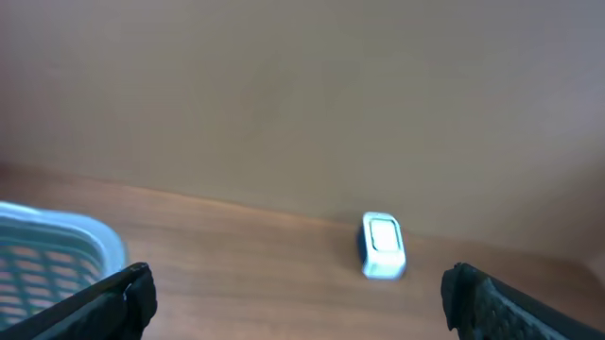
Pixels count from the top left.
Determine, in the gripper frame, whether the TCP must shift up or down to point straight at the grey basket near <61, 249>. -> Down
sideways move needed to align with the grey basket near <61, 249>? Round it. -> Left by 9 in
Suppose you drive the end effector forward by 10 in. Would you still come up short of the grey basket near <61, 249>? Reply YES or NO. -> NO
